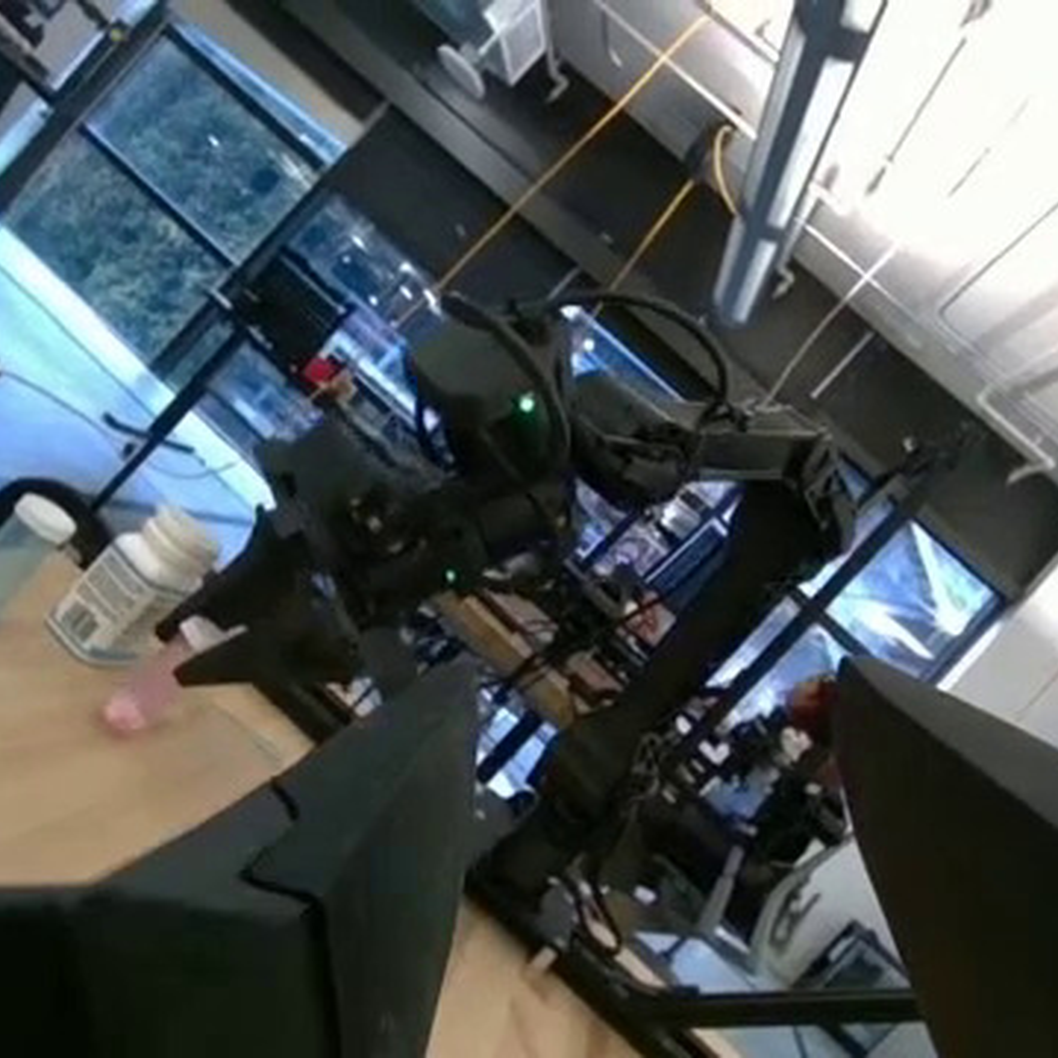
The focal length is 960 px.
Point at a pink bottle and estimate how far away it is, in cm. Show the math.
Location: (142, 700)
Edges: (117, 732), (209, 622)
Apparent span = √((209 − 117)² + (732 − 622)²) = 143 px
Real span ≈ 6.6 cm
Depth = focal length × real span / apparent span = 960 × 6.6 / 143 = 44.3 cm
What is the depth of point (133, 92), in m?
4.126
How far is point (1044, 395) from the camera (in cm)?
387.6
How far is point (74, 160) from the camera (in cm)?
410.7
